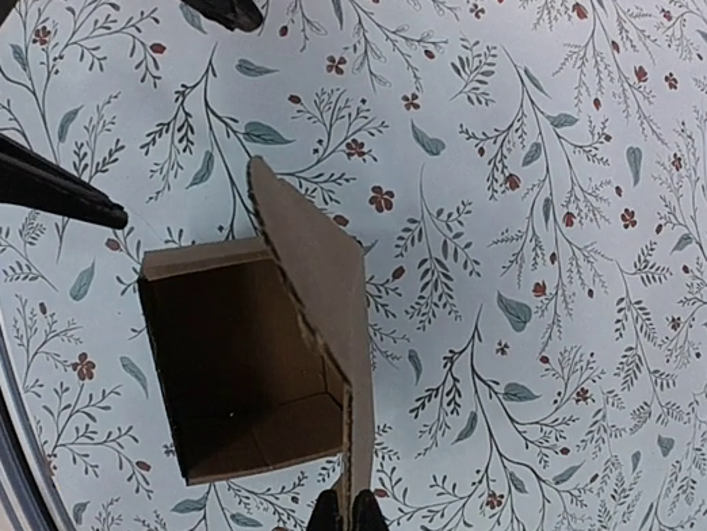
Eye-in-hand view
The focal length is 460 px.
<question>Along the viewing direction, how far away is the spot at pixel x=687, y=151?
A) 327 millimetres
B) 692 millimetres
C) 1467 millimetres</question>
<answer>A</answer>
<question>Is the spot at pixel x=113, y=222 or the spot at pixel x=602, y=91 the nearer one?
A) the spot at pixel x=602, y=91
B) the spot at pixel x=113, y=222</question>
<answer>B</answer>
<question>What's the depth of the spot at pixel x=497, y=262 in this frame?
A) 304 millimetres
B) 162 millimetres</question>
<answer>A</answer>
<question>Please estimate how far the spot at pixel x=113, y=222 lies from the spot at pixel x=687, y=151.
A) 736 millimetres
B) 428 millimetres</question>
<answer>B</answer>
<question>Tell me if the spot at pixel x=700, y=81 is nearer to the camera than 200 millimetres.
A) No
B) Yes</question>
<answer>A</answer>
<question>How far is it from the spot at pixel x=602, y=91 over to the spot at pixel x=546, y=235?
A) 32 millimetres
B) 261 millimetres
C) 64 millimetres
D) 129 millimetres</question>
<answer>D</answer>
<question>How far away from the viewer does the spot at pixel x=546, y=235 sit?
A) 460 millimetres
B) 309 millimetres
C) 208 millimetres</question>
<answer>B</answer>
